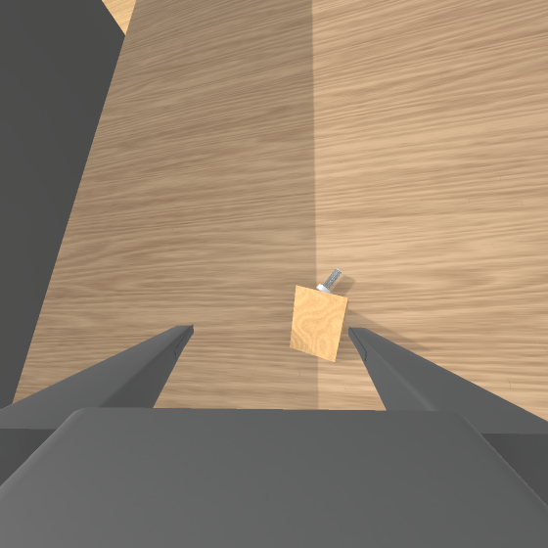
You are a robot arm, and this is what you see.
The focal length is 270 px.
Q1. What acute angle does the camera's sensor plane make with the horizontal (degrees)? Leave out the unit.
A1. 24

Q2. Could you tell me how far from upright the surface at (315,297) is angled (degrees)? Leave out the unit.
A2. 48

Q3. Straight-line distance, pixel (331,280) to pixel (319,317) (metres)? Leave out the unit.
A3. 0.046

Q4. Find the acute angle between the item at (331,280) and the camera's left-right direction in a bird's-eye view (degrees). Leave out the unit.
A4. 50

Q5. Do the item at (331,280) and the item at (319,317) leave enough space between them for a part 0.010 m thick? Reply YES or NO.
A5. NO.

